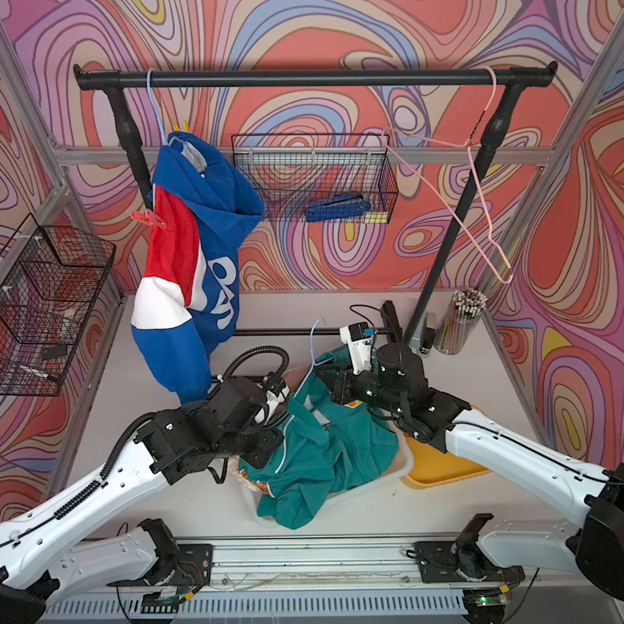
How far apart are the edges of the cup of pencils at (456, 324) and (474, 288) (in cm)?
10.1
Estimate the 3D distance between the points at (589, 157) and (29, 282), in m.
1.227
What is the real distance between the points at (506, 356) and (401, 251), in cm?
43.7
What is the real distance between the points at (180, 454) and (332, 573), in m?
0.479
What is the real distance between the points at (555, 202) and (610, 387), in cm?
46.6
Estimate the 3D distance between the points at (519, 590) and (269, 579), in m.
0.472
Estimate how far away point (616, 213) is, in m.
0.756
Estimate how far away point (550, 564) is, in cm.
52.9
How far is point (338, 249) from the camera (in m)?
1.153
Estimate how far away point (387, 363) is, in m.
0.593
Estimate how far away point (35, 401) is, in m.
0.869
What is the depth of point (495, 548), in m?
0.613
